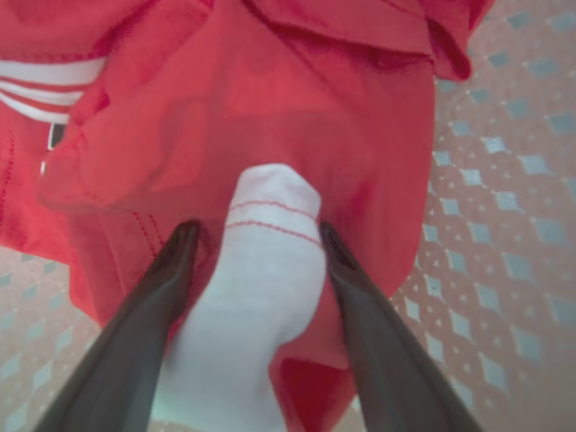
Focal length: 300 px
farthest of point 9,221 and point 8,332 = point 9,221
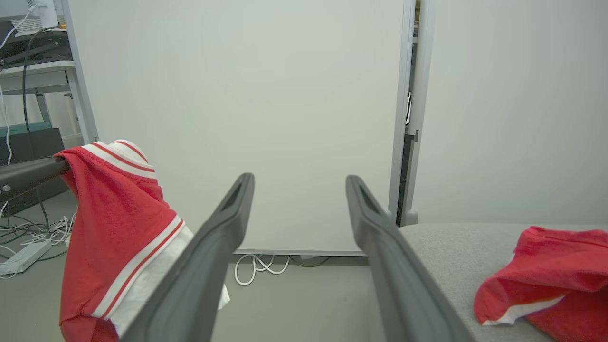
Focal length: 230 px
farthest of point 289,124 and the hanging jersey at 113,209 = point 289,124
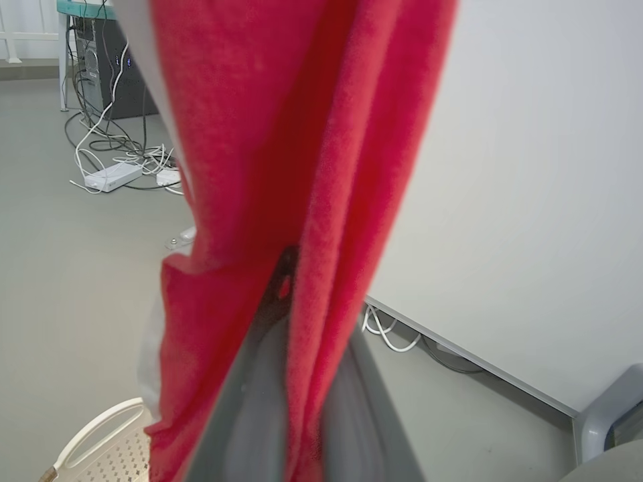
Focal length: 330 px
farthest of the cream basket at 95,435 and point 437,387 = point 437,387
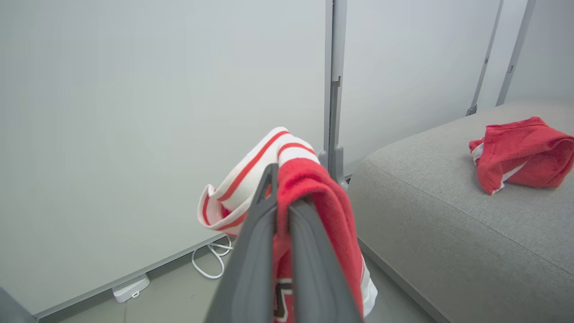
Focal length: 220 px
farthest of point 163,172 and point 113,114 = point 163,172
